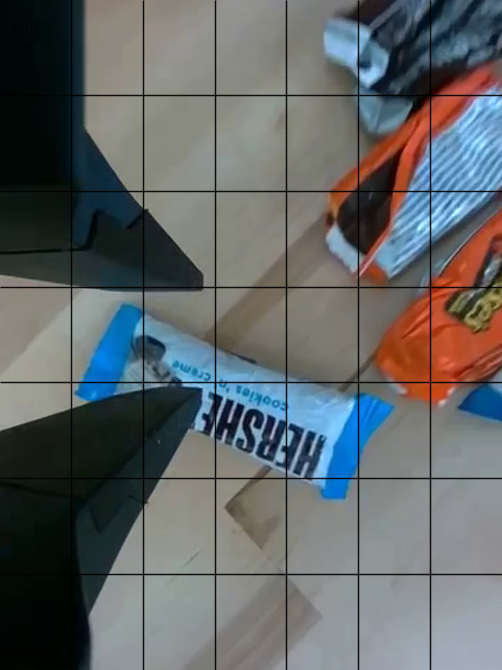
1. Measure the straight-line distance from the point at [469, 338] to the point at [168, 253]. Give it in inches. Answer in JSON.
{"estimate_in": 3.6}
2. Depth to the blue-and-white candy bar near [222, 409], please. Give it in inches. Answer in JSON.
{"estimate_in": 5.4}
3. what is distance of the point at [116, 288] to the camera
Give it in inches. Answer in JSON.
{"estimate_in": 3.7}
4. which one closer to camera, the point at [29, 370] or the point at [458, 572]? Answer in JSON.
{"estimate": "point at [458, 572]"}
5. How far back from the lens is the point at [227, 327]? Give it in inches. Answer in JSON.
{"estimate_in": 6.1}
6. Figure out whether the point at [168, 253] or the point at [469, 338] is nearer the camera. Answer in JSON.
{"estimate": "point at [168, 253]"}
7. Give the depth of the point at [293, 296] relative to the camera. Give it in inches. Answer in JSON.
{"estimate_in": 6.0}
